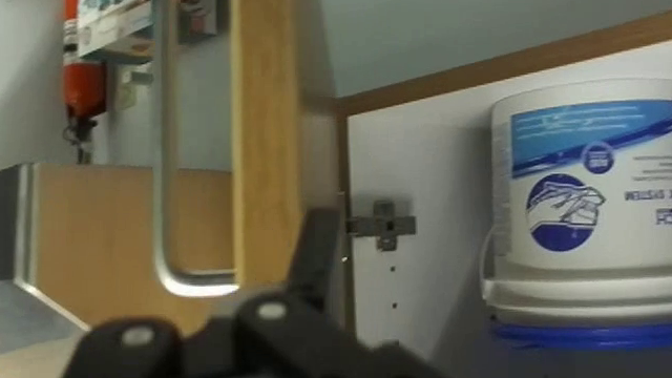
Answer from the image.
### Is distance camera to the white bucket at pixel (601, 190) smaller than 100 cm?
yes

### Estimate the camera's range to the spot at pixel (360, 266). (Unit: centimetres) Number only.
67.4

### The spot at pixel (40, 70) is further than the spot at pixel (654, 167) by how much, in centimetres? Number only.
126.3

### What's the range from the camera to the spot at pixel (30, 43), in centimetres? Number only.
178.7

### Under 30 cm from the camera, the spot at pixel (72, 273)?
no

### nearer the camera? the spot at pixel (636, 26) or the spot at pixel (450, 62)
spot at pixel (636, 26)

